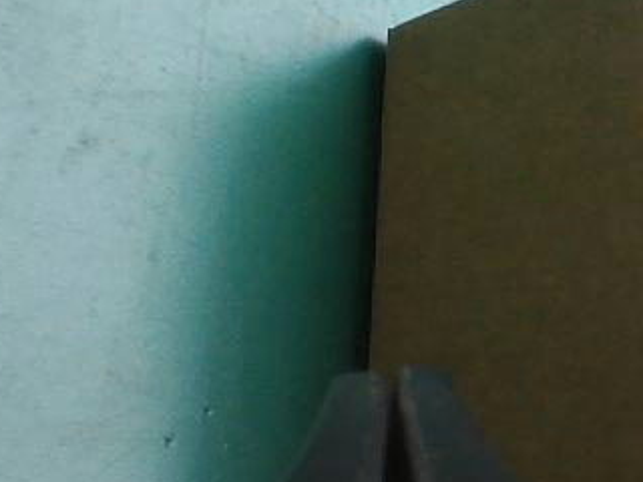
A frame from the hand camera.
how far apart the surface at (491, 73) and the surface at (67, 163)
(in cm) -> 12.0 centimetres
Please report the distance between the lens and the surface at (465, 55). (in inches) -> 11.6 inches
